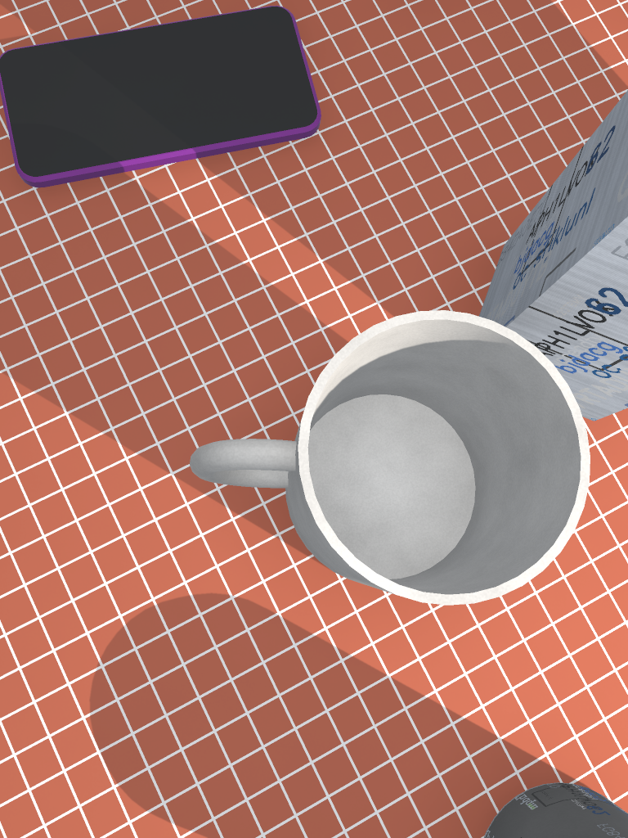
Between the surface at column 625, row 804 and the surface at column 527, row 378, the object deeper in the scene is the surface at column 625, row 804.
The phone at column 156, row 95 sits three hundred forty-one millimetres from the camera.
Along the camera's viewing axis, the surface at column 205, row 120 is three hundred forty-one millimetres out.
